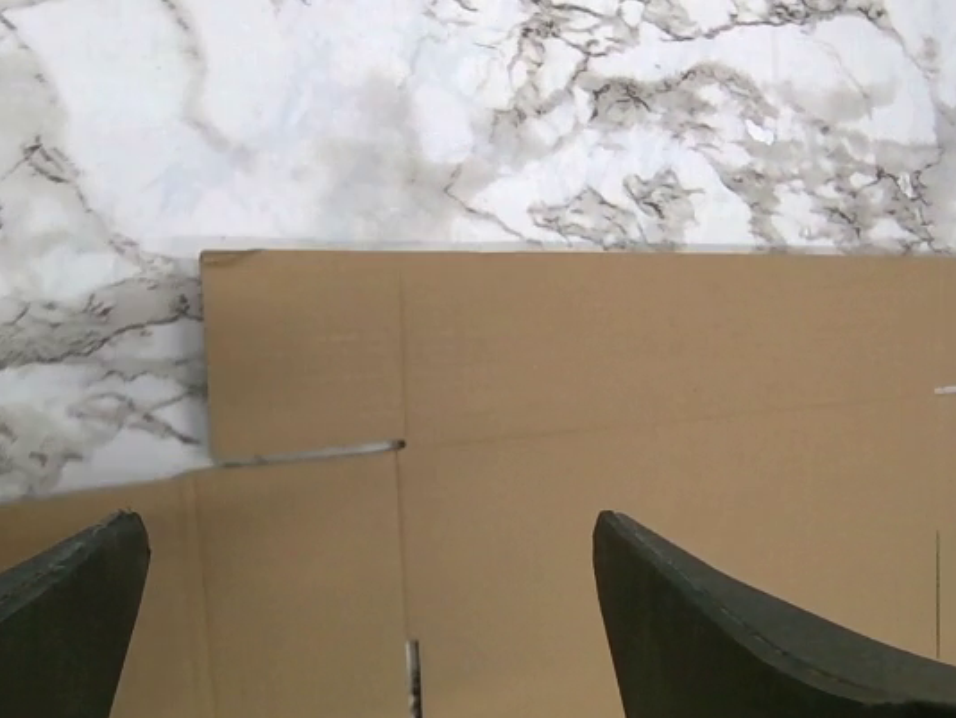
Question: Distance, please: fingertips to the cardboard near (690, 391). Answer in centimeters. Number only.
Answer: 18.0

